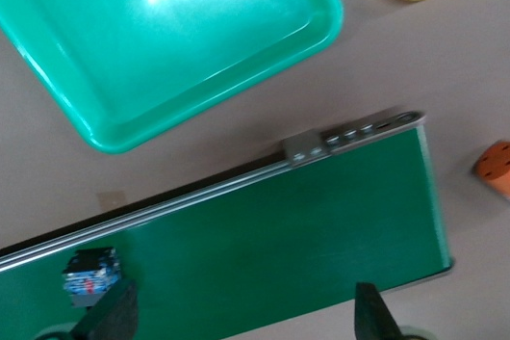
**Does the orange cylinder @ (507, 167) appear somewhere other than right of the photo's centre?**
no

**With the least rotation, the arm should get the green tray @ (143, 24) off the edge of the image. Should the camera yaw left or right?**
right

